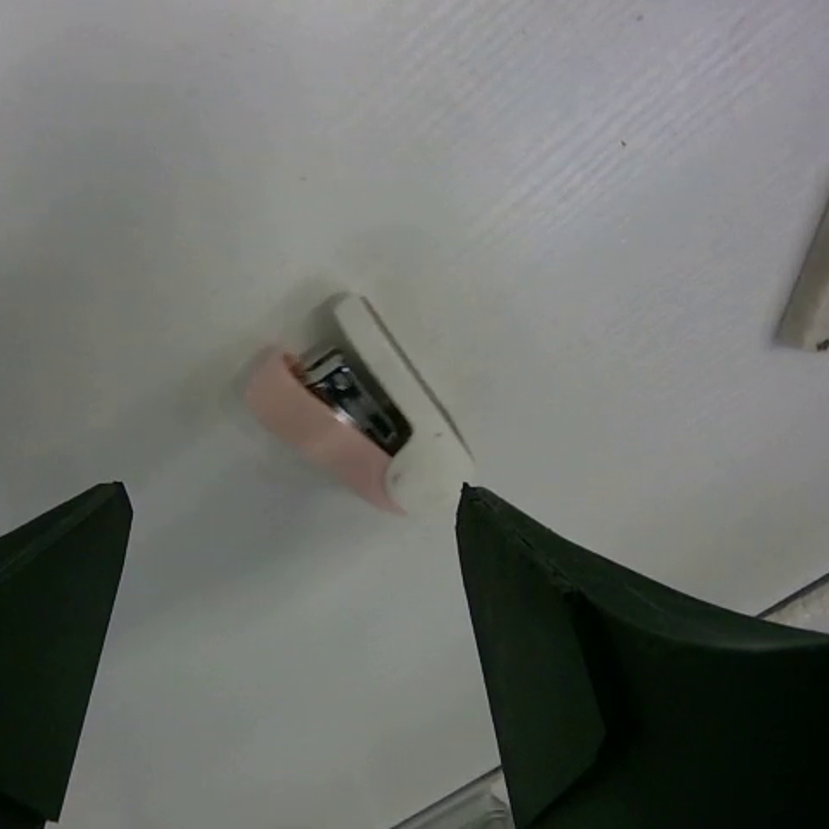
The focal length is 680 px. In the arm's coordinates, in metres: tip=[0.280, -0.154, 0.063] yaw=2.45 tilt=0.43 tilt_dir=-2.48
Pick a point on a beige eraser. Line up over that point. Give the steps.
Beige eraser: pixel (822, 318)
Going straight down, the gripper lands at: (277, 424)
Offset right in the image ≈ 0.165 m
Offset up in the image ≈ 0.020 m
Image right, in the arm's axes = (cos(yaw), sin(yaw)) = (cos(2.45), sin(2.45)) = (-0.770, 0.638)
Image up, in the arm's axes = (-sin(yaw), cos(yaw)) = (-0.638, -0.770)
Move = offset right × image right + offset up × image up = 0.165 × (-0.770, 0.638) + 0.020 × (-0.638, -0.770) = (-0.140, 0.090) m
Goal = tip + move = (0.280, -0.154) + (-0.140, 0.090) = (0.140, -0.064) m
Length of the move = √((-0.140)² + 0.090²) = 0.166 m
Already lined up (within 0.02 m)? 0.166 ≥ 0.02, so no
